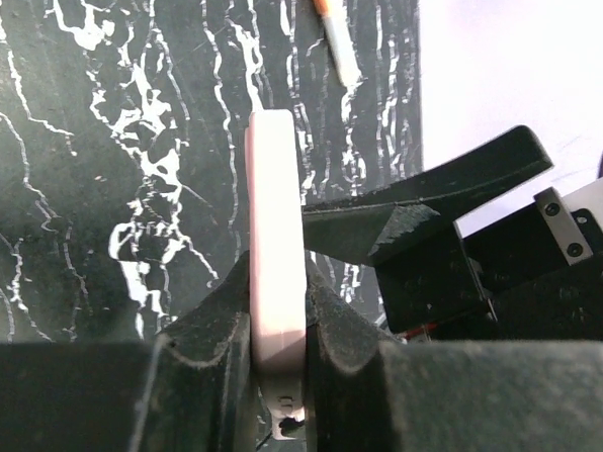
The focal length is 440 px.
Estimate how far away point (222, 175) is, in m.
0.307
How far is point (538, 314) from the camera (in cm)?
17.0
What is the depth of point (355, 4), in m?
0.460
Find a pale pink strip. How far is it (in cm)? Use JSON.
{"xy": [276, 219], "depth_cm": 10.9}
